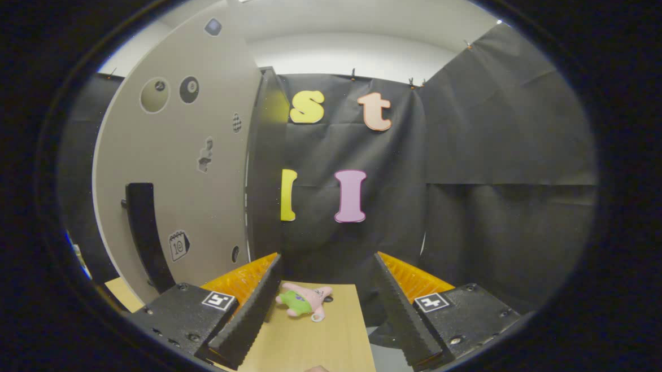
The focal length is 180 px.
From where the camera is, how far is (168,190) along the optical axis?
170mm

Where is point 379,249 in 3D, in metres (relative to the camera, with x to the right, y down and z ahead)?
(0.272, 0.405, 0.958)

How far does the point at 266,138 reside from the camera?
482 mm

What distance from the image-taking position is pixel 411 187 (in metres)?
0.946

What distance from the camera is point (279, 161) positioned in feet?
2.220

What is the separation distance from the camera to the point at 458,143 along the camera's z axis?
0.674 metres

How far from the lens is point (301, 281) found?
0.966m

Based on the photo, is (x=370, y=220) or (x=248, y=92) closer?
(x=248, y=92)

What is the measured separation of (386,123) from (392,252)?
82.5 centimetres

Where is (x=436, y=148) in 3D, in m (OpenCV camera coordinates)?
(0.554, -0.230, 0.839)

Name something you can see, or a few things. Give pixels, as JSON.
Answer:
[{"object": "black handle", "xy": [143, 233]}, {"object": "wooden tabletop", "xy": [309, 346]}]

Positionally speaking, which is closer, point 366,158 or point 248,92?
point 248,92

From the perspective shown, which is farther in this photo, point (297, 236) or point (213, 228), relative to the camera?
point (297, 236)

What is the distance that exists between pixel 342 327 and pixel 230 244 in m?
0.519

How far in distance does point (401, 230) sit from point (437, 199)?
0.912 ft

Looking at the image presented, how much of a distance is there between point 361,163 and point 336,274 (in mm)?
734

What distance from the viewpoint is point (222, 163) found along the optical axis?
0.308 meters

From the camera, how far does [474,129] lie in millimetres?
559
